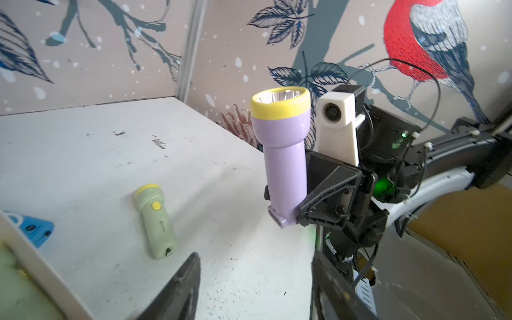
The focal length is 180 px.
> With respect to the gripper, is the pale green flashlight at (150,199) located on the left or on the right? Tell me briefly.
Left, as far as I can tell.
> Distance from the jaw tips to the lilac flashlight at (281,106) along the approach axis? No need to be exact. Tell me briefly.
58 mm.
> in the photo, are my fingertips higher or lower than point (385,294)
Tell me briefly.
The fingertips are higher in the photo.
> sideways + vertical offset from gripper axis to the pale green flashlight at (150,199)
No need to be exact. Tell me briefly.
Move the gripper 182 mm left and 115 mm down.
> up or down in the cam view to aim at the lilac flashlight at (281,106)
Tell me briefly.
Looks like up.
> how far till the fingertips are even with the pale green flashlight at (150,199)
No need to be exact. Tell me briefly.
184 mm ahead.
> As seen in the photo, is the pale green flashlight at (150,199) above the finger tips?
Yes.
